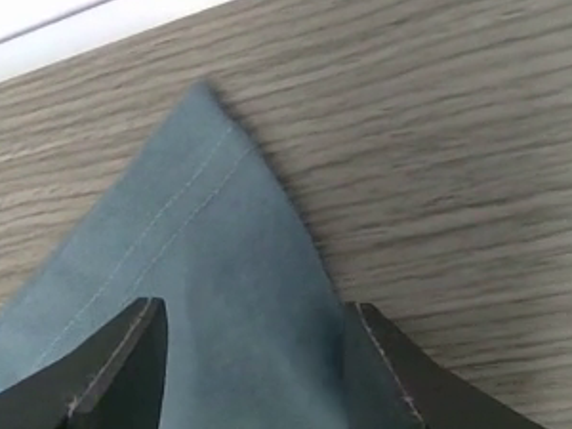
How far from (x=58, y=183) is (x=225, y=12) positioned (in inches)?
2.39

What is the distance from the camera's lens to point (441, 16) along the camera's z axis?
150 millimetres

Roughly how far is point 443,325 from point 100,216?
86mm

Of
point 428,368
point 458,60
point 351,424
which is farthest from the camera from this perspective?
point 458,60

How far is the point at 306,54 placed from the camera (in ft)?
0.529

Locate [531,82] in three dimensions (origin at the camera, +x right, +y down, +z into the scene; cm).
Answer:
(4.6, -2.5, 14.2)

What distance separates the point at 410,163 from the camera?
0.151 meters

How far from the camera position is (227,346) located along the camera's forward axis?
166mm

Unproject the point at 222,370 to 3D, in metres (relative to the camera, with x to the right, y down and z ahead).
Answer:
(-0.014, 0.035, 0.166)

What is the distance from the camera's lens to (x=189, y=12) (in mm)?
175

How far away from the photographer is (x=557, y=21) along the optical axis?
14.1 cm

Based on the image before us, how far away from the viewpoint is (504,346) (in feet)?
0.467

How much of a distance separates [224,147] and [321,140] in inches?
0.91

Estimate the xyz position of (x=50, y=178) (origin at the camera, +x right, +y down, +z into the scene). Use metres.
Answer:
(-0.060, -0.009, 0.188)

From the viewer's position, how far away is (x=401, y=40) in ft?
0.501

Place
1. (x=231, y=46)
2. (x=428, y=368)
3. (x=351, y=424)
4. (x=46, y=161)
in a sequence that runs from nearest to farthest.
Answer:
(x=428, y=368), (x=351, y=424), (x=231, y=46), (x=46, y=161)

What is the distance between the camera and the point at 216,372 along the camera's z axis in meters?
0.166

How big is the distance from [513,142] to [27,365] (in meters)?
0.130

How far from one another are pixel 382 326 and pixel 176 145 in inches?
2.84

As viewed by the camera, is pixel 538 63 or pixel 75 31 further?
pixel 75 31

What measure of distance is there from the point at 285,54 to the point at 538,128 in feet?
0.182

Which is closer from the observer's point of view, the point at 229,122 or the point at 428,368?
the point at 428,368
